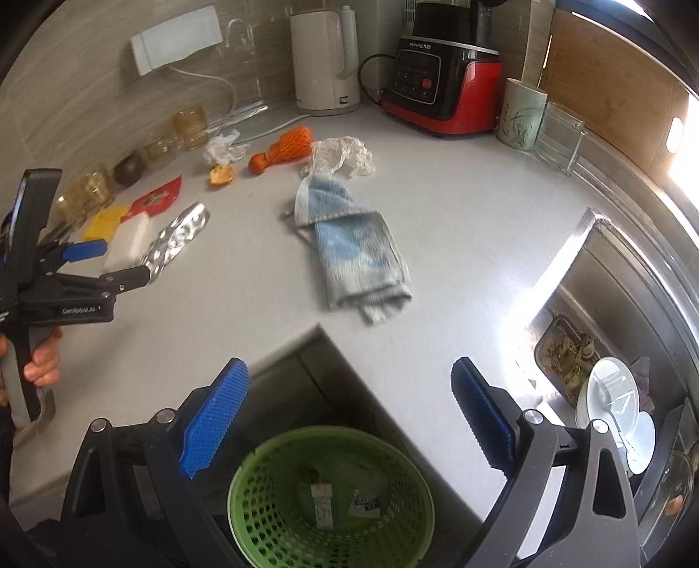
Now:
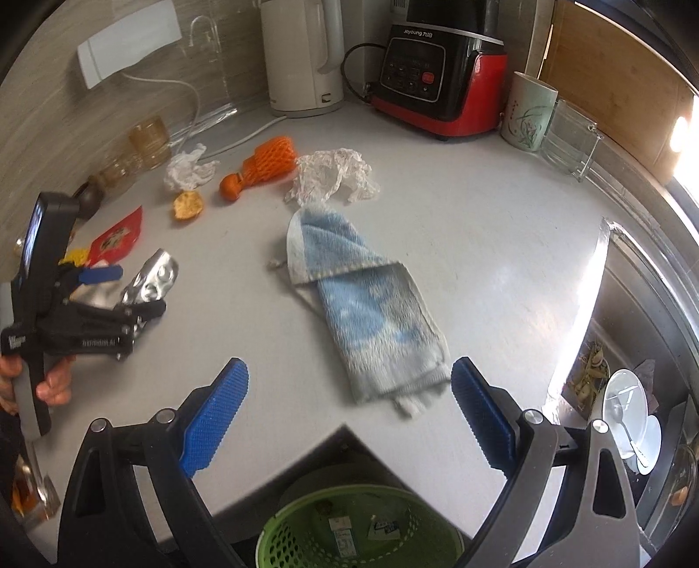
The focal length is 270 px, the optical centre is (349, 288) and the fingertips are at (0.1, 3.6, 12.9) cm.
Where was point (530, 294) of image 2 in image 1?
[495, 252]
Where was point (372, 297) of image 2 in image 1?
[354, 236]
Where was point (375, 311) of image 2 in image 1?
[355, 245]
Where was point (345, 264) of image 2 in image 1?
[336, 212]
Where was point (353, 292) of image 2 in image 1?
[340, 232]
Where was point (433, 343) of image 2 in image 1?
[396, 266]
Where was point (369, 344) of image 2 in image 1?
[345, 263]
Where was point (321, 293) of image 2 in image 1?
[316, 231]
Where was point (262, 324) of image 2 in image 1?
[269, 253]
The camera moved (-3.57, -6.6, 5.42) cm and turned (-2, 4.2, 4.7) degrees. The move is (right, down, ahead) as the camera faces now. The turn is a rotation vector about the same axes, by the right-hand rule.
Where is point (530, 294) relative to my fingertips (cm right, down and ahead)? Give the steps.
Same point in image 1: (495, 252)
Lens distortion: too large to triangulate
Depth ≈ 21.0 cm
Right of the camera ≈ 16.9 cm
Down from the camera ≈ 0.6 cm
From the fingertips = (right, down, depth) - fingertips = (16.9, 0.6, 21.0) - (0.1, 3.6, 12.9) = (16.8, -3.0, 8.1) cm
Between the fingers? no
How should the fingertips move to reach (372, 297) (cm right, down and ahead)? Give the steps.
Same point in image 1: (354, 236)
Lens distortion: small
Corrected for the turn = (354, 236) rotated by (2, -4.2, -4.7) degrees = (329, 227)
Parallax in y = 227 - 297 = -70 px
Pixels from centre = 227 - 288 = -61 px
Depth = (focal length · move down - pixels from centre · move ahead) / parallax = (270 · (-6.6) - (-61) · 5.42) / (-70) = (-1782 - (-330.62)) / (-70) = -1451.38 / (-70) = 20.7 cm
Right of the camera = (x - centre x) · depth / focal length = (372 - 349) · 20.7 / 270 = 1.8 cm
Down from the camera = (y - centre y) · depth / focal length = (297 - 288) · 20.7 / 270 = 0.7 cm
From the fingertips = (right, down, depth) - fingertips = (1.8, 0.7, 20.7) - (0.1, 3.6, 12.9) = (1.7, -2.9, 7.8) cm
Between the fingers? no
